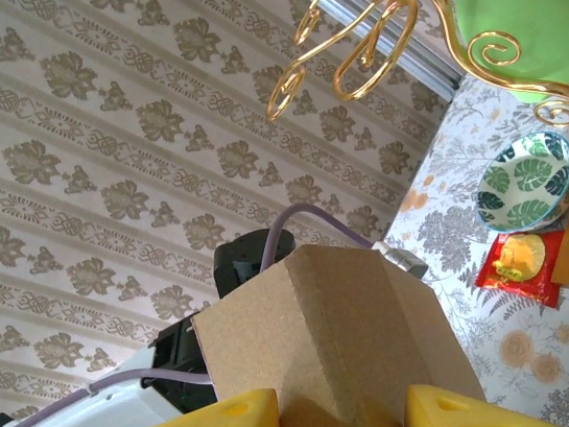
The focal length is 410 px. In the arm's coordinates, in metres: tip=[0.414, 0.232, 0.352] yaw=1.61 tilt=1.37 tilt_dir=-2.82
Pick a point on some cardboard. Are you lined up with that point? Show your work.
Cardboard: pixel (335, 328)
Spot straight below the gripper: (342, 405)
Gap right in the image ≈ 0.010 m
Gap up in the image ≈ 0.014 m
Image right, in the arm's axes = (cos(yaw), sin(yaw)) = (cos(1.61), sin(1.61)) = (-0.039, 0.999)
Image up, in the arm's axes = (-sin(yaw), cos(yaw)) = (-0.999, -0.039)
Move = gap right × image right + gap up × image up = 0.010 × (-0.039, 0.999) + 0.014 × (-0.999, -0.039) = (-0.014, 0.009) m
Target = tip + move = (0.414, 0.232) + (-0.014, 0.009) = (0.400, 0.241) m
Distance to move = √((-0.014)² + 0.009²) = 0.017 m
Lined up (within 0.02 m)? 0.017 < 0.02, so yes
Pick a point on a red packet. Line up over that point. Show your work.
Red packet: pixel (518, 266)
Spot straight below the gripper: (342, 405)
Gap right in the image ≈ -0.082 m (measured in the arm's xy plane; from this camera angle, the point appears right of the landing spot)
Gap up in the image ≈ 0.271 m
Image right, in the arm's axes = (cos(yaw), sin(yaw)) = (cos(1.61), sin(1.61)) = (-0.039, 0.999)
Image up, in the arm's axes = (-sin(yaw), cos(yaw)) = (-0.999, -0.039)
Move = gap right × image right + gap up × image up = -0.082 × (-0.039, 0.999) + 0.271 × (-0.999, -0.039) = (-0.268, -0.092) m
Target = tip + move = (0.414, 0.232) + (-0.268, -0.092) = (0.146, 0.140) m
Distance to move = √((-0.268)² + (-0.092)²) = 0.283 m
Lined up before moving (within 0.02 m)? 0.283 ≥ 0.02, so no
